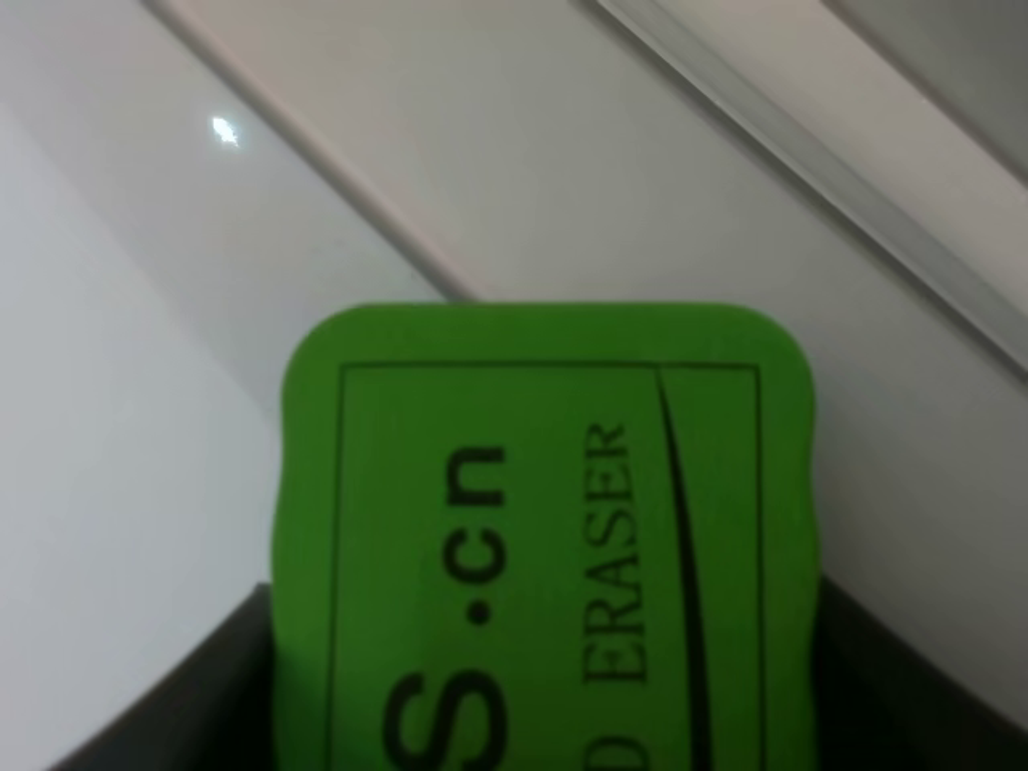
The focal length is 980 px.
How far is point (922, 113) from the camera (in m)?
0.120
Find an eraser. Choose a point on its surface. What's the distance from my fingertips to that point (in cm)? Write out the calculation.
Where the fingertips would meet: pixel (538, 630), depth ≈ 12.0 cm
Eraser: pixel (546, 548), depth ≈ 9.6 cm
Ahead = object depth - fingertip depth = 9.6 - 12.0 = -2.4 cm
Right of the fingertips ≈ 0.0 cm
Down from the fingertips ≈ -1.4 cm
Distance = √(ahead² + right² + down²) = √((-2.4)² + 0.0² + (-1.4)²) = 2.8 cm
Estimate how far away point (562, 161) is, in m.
0.127
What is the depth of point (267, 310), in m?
0.133
